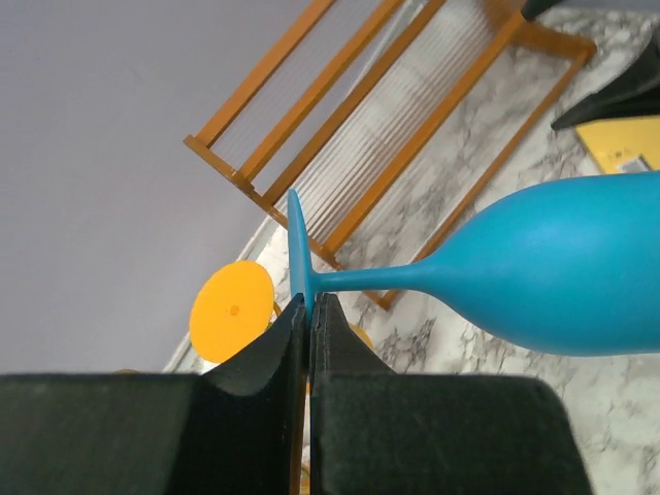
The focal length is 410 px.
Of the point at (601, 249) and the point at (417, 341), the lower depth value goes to the point at (601, 249).
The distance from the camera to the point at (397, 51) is 21.6 inches.
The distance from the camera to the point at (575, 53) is 23.6 inches.
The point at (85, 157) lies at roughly 19.1 inches from the camera.
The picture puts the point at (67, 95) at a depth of 17.5 inches.
